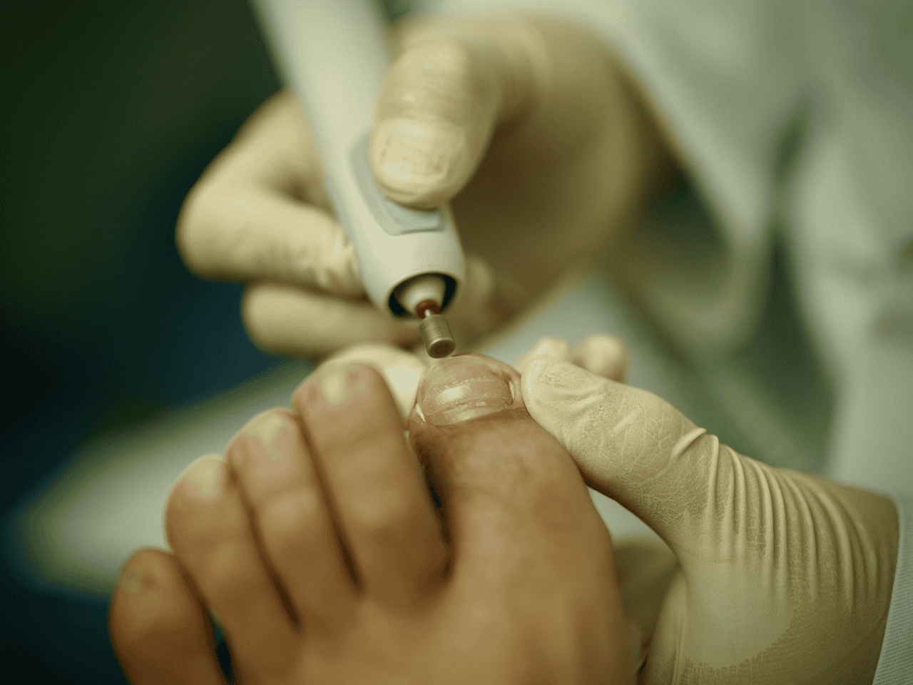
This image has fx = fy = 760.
How wide does the hand have to open to take the metal drill bit? 0.006m
Looking at this photo, what's the depth of the metal drill bit? 0.155m
